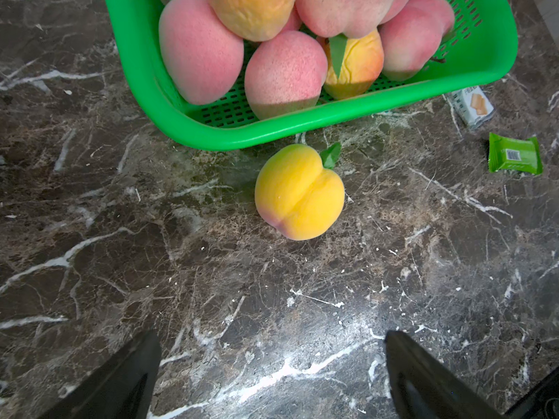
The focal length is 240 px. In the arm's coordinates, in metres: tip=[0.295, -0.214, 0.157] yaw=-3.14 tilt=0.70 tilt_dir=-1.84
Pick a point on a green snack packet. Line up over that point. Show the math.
Green snack packet: pixel (514, 154)
Going straight down, the gripper lands at: (237, 291)
Offset right in the image ≈ 0.378 m
Offset up in the image ≈ 0.163 m
Image right, in the arm's axes = (cos(yaw), sin(yaw)) = (cos(-3.14), sin(-3.14)) = (-1.000, -0.002)
Image up, in the arm's axes = (-sin(yaw), cos(yaw)) = (0.002, -1.000)
Move = offset right × image right + offset up × image up = 0.378 × (-1.000, -0.002) + 0.163 × (0.002, -1.000) = (-0.378, -0.164) m
Goal = tip + move = (0.295, -0.214) + (-0.378, -0.164) = (-0.083, -0.378) m
Length of the move = √((-0.378)² + (-0.164)²) = 0.412 m
Lined up before the move (within 0.02 m)? 0.412 ≥ 0.02, so no
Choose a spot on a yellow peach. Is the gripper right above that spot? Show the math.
Yellow peach: pixel (299, 192)
Going straight down, the gripper lands at: (237, 291)
Offset right in the image ≈ 0.042 m
Offset up in the image ≈ 0.080 m
Image right, in the arm's axes = (cos(yaw), sin(yaw)) = (cos(-3.14), sin(-3.14)) = (-1.000, -0.002)
Image up, in the arm's axes = (-sin(yaw), cos(yaw)) = (0.002, -1.000)
Move = offset right × image right + offset up × image up = 0.042 × (-1.000, -0.002) + 0.080 × (0.002, -1.000) = (-0.042, -0.080) m
Goal = tip + move = (0.295, -0.214) + (-0.042, -0.080) = (0.253, -0.294) m
Length of the move = √((-0.042)² + (-0.080)²) = 0.090 m
Lined up (within 0.02 m)? 0.090 ≥ 0.02, so no
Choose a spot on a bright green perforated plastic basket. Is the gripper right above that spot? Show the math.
Bright green perforated plastic basket: pixel (491, 29)
Going straight down, the gripper lands at: (237, 291)
Offset right in the image ≈ 0.245 m
Offset up in the image ≈ 0.249 m
Image right, in the arm's axes = (cos(yaw), sin(yaw)) = (cos(-3.14), sin(-3.14)) = (-1.000, -0.002)
Image up, in the arm's axes = (-sin(yaw), cos(yaw)) = (0.002, -1.000)
Move = offset right × image right + offset up × image up = 0.245 × (-1.000, -0.002) + 0.249 × (0.002, -1.000) = (-0.245, -0.249) m
Goal = tip + move = (0.295, -0.214) + (-0.245, -0.249) = (0.050, -0.463) m
Length of the move = √((-0.245)² + (-0.249)²) = 0.349 m
Lined up (within 0.02 m)? 0.349 ≥ 0.02, so no
